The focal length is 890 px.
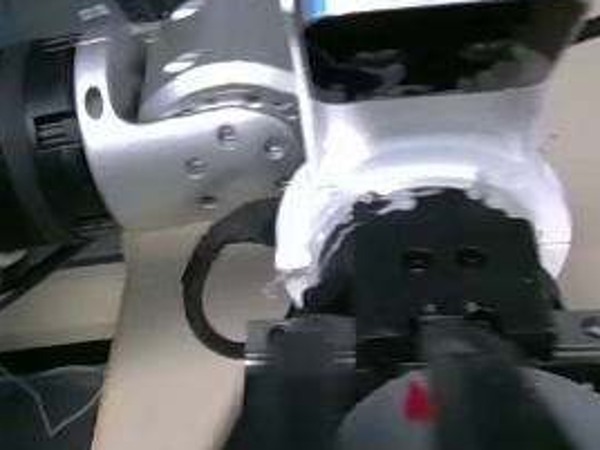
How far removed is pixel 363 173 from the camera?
0.204 m

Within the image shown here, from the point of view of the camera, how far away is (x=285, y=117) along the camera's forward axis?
0.242 meters

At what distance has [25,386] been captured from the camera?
1.118 m

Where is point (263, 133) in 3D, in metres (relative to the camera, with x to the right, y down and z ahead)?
(-0.010, -0.024, 0.242)

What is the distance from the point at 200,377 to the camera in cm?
36.4

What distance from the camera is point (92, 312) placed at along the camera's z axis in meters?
1.093

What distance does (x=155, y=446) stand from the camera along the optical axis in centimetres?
33.5

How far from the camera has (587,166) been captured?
18.70 inches

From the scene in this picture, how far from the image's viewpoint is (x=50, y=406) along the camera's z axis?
3.570ft

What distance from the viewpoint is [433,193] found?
0.199 m

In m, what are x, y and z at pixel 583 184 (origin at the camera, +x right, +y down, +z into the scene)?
(0.147, -0.020, 0.461)

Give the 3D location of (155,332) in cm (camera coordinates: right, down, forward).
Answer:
(-6.3, 4.8, 38.7)
